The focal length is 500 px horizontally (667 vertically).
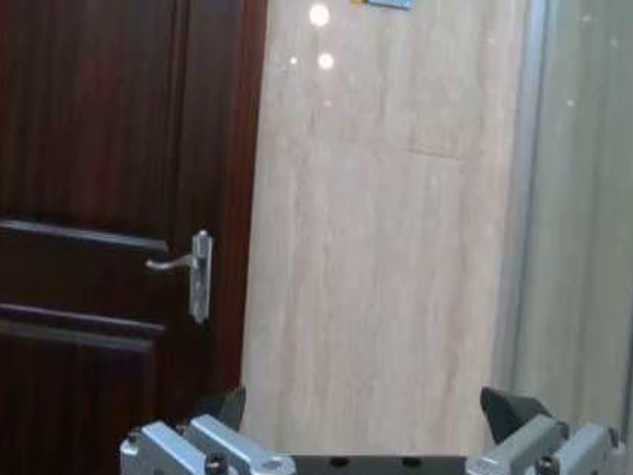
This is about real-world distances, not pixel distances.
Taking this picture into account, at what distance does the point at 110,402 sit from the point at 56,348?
0.469ft

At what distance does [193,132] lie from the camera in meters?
1.049

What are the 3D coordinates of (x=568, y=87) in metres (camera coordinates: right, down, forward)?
(0.486, -0.216, 0.912)

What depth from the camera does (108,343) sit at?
1071 millimetres

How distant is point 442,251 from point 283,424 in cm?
40.6

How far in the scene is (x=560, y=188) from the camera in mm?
934

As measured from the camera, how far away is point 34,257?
1.065 meters

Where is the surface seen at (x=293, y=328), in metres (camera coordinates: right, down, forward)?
(-0.041, 0.134, 0.964)

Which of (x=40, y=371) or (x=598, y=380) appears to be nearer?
(x=598, y=380)

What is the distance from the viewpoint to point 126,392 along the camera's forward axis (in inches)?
42.32

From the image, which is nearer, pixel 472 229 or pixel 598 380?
pixel 598 380

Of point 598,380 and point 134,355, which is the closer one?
point 598,380

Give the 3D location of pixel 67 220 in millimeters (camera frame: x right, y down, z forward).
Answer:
(-526, -26, 1062)

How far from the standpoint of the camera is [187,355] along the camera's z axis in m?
1.068

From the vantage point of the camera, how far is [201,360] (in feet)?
3.503

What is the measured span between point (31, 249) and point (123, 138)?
0.872 feet

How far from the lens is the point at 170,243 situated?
106.0cm

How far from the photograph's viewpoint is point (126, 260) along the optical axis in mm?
1063

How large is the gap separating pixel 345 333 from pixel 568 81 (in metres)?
0.563

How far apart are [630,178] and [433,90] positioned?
16.34 inches

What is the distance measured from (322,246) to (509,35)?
1.578 ft
